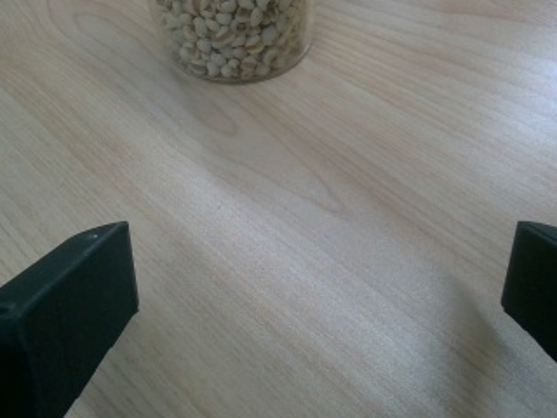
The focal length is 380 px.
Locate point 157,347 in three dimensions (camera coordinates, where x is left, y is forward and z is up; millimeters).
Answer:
(36, 111, -41)

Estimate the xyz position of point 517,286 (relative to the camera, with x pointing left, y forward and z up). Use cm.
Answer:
(-5.4, 8.3, -1.7)

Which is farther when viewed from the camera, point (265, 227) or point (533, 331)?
point (265, 227)

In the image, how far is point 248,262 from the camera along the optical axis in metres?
0.125

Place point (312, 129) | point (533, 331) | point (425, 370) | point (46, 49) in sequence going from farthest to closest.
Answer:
point (46, 49), point (312, 129), point (425, 370), point (533, 331)

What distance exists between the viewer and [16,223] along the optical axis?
13.4 cm

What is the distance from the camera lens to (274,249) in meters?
0.127

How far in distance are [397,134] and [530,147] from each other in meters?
0.052

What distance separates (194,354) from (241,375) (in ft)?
0.050

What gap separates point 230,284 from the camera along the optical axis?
12.1 centimetres

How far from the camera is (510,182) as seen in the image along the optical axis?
13.9cm

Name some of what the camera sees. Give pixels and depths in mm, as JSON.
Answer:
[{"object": "nut jar", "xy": [232, 33], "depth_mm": 149}]

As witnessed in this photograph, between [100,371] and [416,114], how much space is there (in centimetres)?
14.7

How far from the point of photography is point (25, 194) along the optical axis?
0.141m

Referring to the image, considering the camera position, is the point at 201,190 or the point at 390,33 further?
the point at 390,33

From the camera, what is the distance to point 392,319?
114mm

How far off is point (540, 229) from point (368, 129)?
0.284 ft

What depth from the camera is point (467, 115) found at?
0.513 ft
